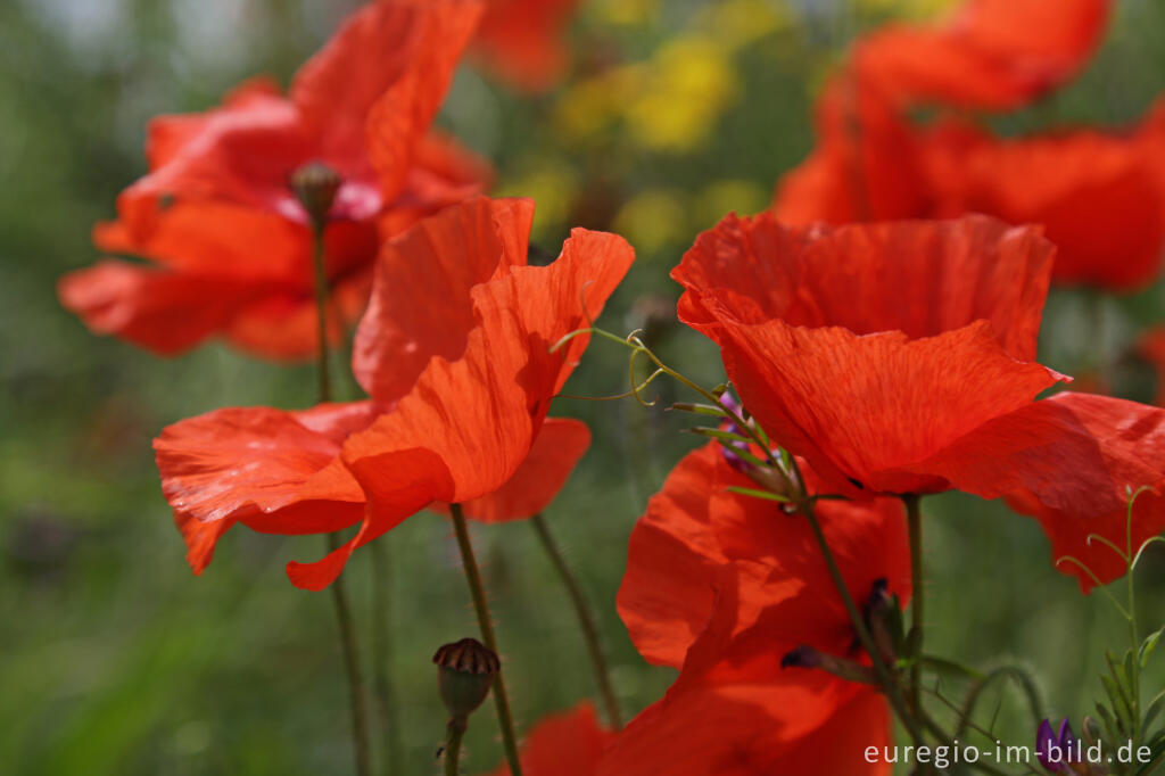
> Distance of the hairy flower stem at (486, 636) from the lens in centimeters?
29.3cm
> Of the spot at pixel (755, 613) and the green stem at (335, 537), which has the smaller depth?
The spot at pixel (755, 613)
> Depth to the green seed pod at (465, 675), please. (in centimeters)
28.2cm
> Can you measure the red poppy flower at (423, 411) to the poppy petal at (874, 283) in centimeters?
8.2cm
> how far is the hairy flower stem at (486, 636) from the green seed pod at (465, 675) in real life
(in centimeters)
1.2cm
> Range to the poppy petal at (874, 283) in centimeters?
31.5cm
